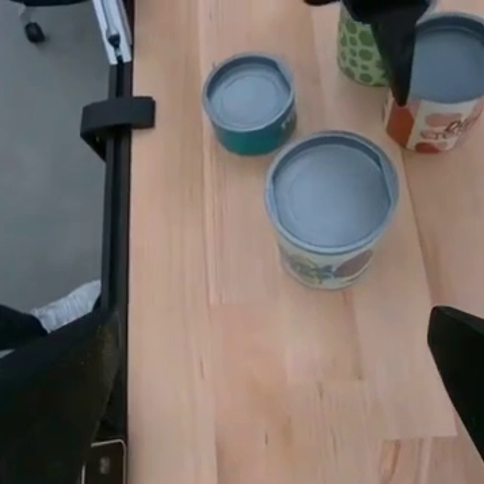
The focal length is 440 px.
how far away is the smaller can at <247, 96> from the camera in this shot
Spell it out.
Twelve inches.
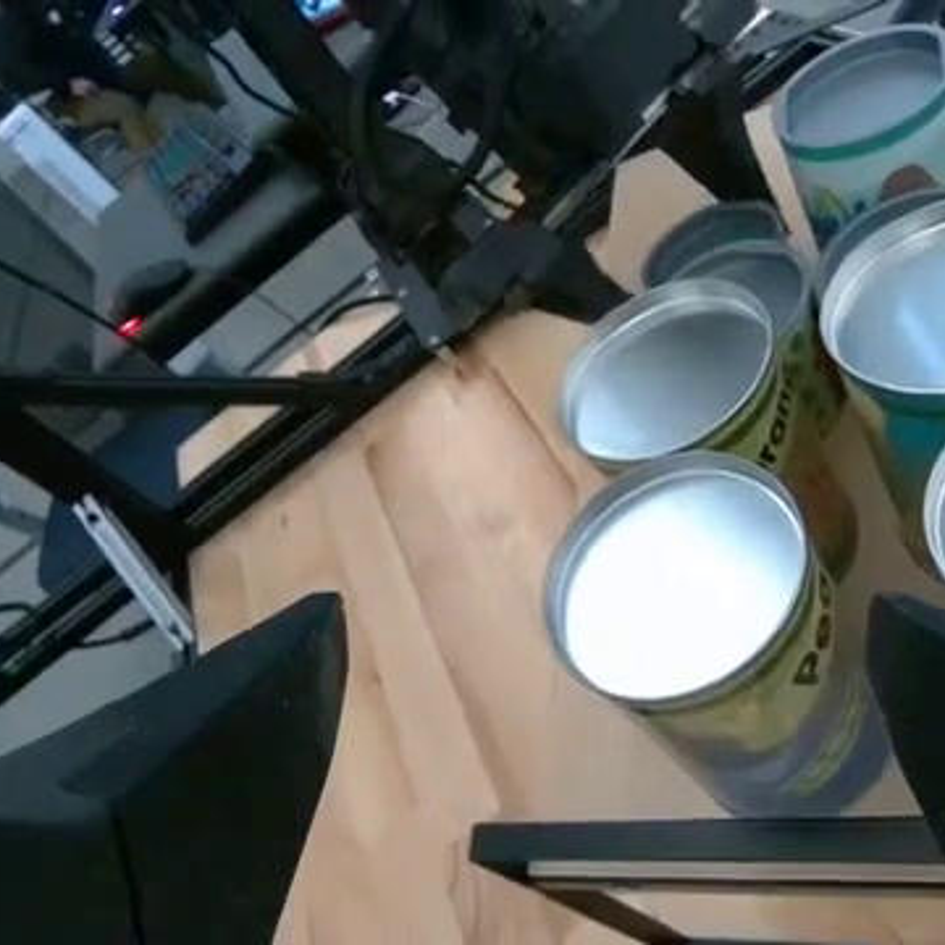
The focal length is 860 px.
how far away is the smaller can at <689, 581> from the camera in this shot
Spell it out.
Eight inches.
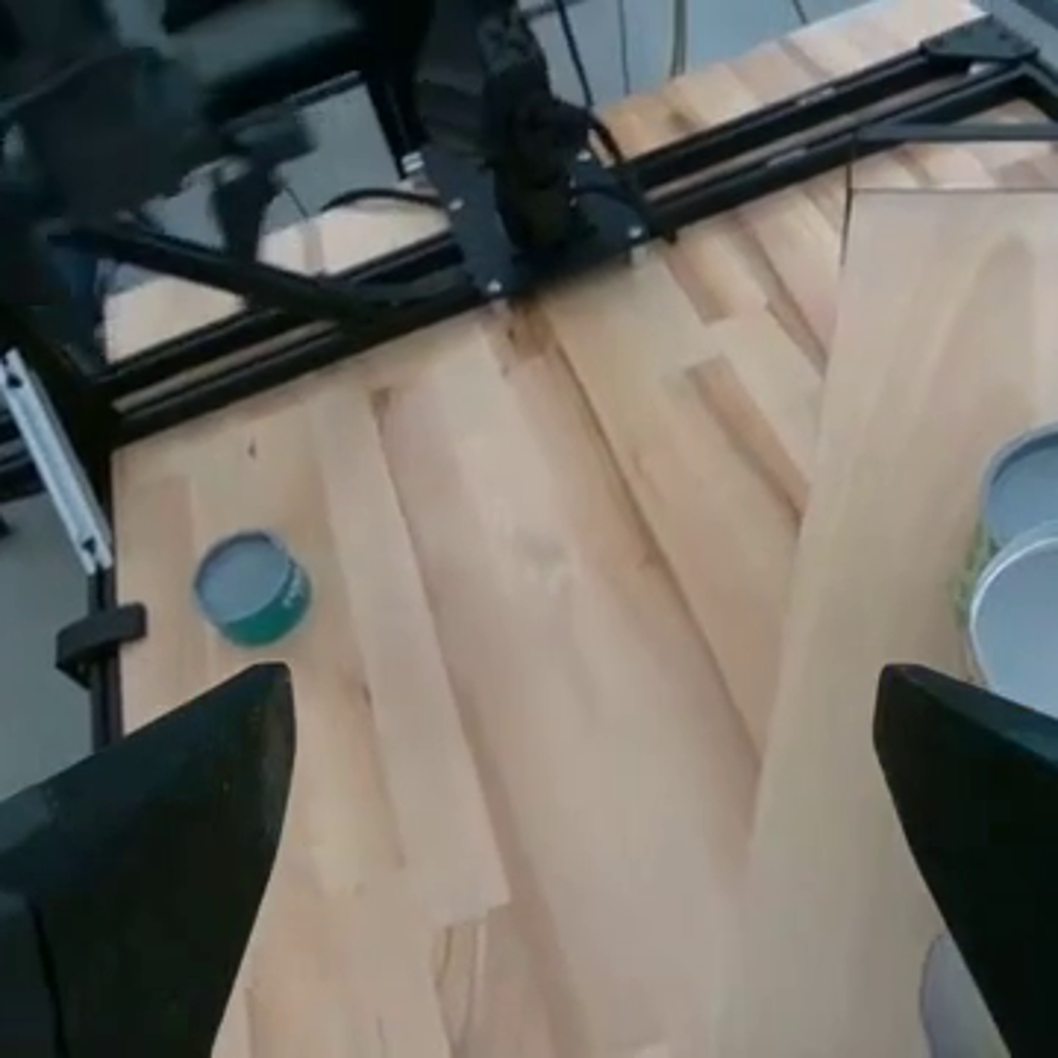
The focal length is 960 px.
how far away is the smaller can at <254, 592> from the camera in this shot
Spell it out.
Twenty-two inches.
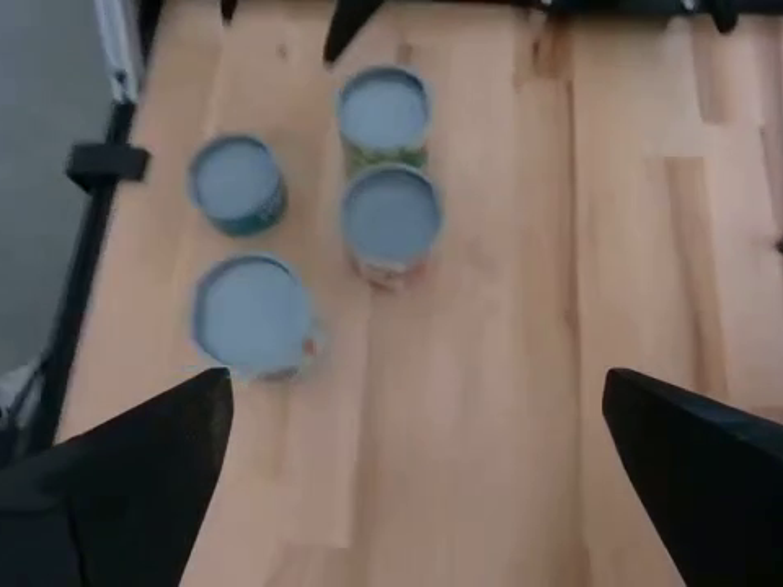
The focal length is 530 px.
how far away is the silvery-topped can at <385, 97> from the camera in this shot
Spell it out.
Fourteen inches.
